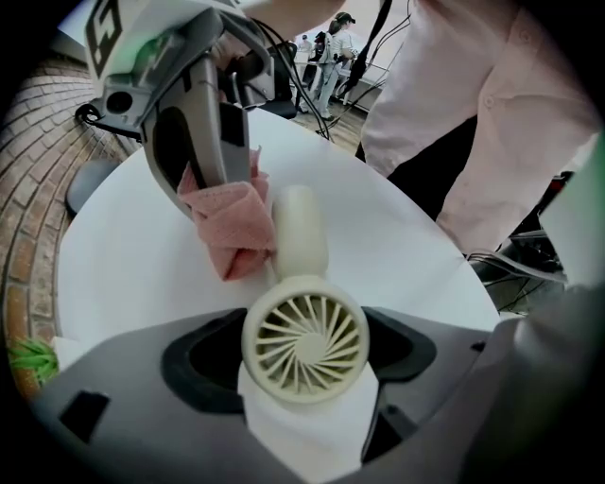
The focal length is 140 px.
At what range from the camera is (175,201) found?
9.0 centimetres

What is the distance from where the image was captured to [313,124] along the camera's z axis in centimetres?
150.0

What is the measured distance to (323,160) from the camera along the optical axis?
185 millimetres

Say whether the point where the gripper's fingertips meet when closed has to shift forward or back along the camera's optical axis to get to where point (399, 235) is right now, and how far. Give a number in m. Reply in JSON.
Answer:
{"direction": "forward", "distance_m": 0.040}

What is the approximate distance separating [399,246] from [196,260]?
210 millimetres

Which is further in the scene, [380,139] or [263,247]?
[380,139]

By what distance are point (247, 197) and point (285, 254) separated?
5.4 cm

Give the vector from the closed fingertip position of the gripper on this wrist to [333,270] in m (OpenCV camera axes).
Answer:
(0.019, -0.026, 0.015)

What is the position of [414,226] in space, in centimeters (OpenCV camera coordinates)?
(14.6, -1.8, 16.0)

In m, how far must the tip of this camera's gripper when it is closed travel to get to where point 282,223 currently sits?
0.071

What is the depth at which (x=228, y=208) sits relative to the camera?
6.8 centimetres

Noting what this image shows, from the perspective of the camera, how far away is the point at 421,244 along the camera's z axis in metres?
0.150

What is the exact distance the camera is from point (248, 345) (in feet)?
0.230

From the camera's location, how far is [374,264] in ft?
0.433

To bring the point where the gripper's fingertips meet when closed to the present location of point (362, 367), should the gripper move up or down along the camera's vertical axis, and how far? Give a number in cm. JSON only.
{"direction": "down", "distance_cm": 2.8}

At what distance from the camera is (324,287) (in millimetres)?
86

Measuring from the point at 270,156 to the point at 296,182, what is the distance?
62 millimetres

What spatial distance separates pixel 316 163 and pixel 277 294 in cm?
17.3

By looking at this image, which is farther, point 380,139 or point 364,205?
point 380,139

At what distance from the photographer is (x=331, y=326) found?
0.079m

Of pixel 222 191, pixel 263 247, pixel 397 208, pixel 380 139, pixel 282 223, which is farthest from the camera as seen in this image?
pixel 380 139

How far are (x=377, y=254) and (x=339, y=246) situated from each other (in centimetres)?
4.2

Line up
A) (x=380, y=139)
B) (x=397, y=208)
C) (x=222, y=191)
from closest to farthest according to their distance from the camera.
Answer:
(x=222, y=191) → (x=397, y=208) → (x=380, y=139)

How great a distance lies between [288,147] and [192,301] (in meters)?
0.221

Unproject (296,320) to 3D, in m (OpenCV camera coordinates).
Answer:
(-0.004, 0.050, 0.081)

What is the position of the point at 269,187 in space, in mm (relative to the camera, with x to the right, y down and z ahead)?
(-38, -60, 154)

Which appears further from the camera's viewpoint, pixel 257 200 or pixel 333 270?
pixel 333 270
